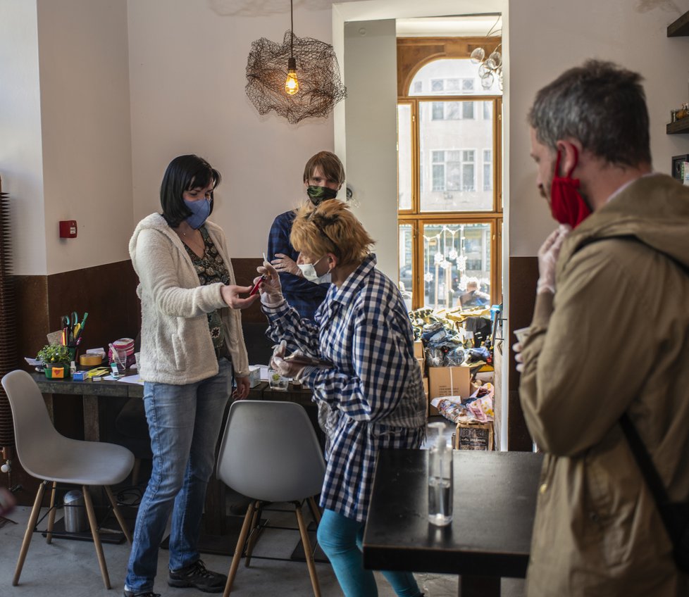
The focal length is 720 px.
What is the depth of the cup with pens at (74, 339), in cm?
368.4
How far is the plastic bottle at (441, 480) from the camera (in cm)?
169.2
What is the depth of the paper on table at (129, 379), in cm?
342.4
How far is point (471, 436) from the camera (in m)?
4.39
